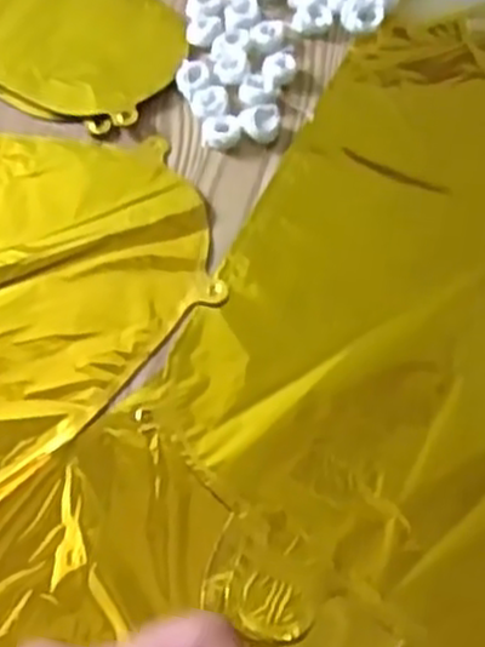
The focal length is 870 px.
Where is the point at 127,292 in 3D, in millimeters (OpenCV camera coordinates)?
(-61, -16, 457)

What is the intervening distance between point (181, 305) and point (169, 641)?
0.806 feet

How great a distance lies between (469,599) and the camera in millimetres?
369

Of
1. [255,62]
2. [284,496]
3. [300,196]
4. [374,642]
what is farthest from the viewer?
[255,62]

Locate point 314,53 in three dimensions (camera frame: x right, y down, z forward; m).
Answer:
(0.043, -0.163, 0.554)

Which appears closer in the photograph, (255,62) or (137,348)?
(137,348)

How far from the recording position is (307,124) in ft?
1.711

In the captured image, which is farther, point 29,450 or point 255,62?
point 255,62

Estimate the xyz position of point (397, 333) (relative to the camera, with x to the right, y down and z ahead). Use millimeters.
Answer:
(77, 6, 445)

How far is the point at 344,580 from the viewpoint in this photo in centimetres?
37.3

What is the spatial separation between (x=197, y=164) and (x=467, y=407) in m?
0.206

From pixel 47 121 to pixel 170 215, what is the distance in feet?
0.349

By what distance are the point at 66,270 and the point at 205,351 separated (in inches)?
3.58

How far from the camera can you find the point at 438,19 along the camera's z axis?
1.869 ft

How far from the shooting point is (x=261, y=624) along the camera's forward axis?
362mm

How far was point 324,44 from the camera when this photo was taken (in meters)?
0.559

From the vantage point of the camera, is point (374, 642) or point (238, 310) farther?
point (238, 310)

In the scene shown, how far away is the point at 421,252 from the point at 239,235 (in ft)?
0.318

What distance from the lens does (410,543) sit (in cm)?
38.4

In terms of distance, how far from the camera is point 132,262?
1.533 ft

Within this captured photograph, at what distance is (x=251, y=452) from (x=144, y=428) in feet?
0.173

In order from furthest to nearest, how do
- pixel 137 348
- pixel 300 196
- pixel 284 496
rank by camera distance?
pixel 300 196, pixel 137 348, pixel 284 496

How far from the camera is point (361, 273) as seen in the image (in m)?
0.465
